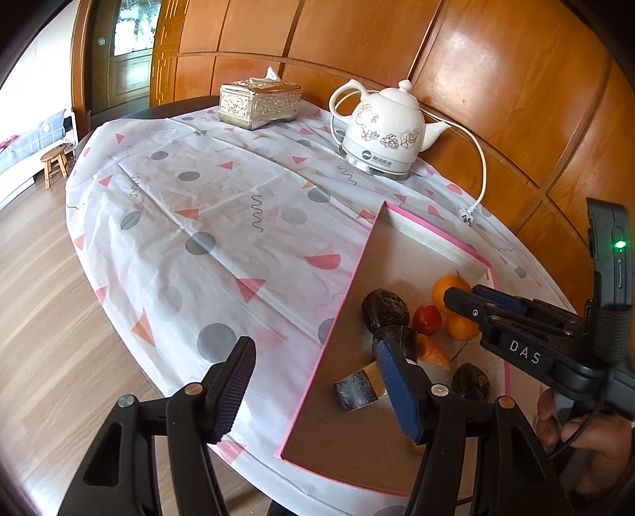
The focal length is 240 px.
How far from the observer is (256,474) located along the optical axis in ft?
0.426

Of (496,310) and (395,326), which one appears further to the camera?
(395,326)

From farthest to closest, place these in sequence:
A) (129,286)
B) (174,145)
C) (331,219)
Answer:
(174,145) > (331,219) > (129,286)

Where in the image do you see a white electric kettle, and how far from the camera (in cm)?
(380,131), 35.6 cm

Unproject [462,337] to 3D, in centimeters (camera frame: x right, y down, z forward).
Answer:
(14.2, 5.9, 20.1)

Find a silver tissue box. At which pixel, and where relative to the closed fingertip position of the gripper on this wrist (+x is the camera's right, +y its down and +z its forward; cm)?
(260, 101), offset (-11.3, -39.3, 26.5)

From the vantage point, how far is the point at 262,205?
0.277 meters

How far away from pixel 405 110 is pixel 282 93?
26.9 cm

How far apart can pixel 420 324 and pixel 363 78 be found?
589 mm

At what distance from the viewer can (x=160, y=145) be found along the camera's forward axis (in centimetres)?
33.1

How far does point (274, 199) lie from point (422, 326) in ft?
0.721

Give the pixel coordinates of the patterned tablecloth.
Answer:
[205,207]

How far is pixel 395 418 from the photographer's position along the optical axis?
0.515 ft

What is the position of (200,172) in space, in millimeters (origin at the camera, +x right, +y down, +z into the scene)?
(-162, -147, 296)

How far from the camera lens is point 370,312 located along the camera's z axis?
190mm

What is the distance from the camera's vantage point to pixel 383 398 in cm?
16.6

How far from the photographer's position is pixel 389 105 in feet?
1.097

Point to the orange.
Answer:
[447, 285]

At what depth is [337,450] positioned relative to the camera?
0.439 feet

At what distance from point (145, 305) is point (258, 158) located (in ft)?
0.916
